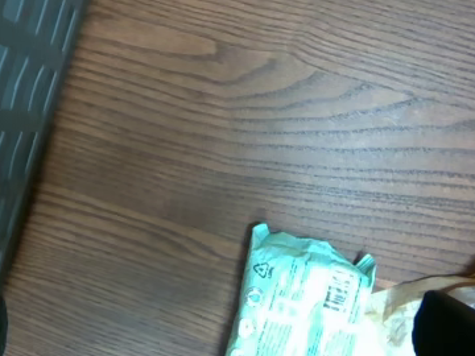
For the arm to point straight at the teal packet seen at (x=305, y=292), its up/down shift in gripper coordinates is 11 centimeters down.
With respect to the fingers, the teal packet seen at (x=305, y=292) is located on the right.
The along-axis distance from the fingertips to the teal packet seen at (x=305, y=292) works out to 13 centimeters.
